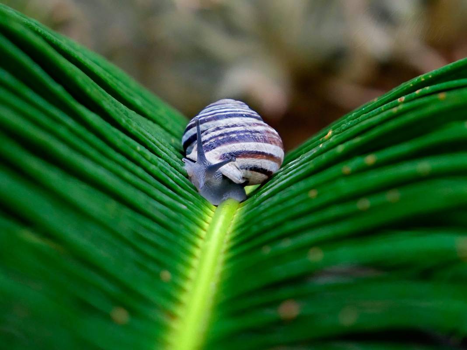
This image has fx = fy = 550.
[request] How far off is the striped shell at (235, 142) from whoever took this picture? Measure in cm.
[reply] 9.4
